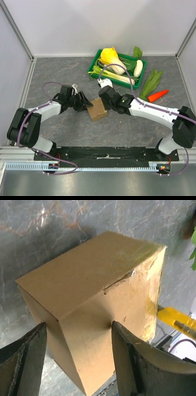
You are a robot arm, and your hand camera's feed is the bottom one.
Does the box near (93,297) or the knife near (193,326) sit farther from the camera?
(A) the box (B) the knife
B

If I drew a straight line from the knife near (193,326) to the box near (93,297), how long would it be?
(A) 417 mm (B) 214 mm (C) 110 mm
C

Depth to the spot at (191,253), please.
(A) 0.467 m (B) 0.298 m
A

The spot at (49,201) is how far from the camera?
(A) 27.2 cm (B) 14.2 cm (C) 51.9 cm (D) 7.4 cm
B

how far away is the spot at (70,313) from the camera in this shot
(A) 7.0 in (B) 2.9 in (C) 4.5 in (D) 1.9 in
C

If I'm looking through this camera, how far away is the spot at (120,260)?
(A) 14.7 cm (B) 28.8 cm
A

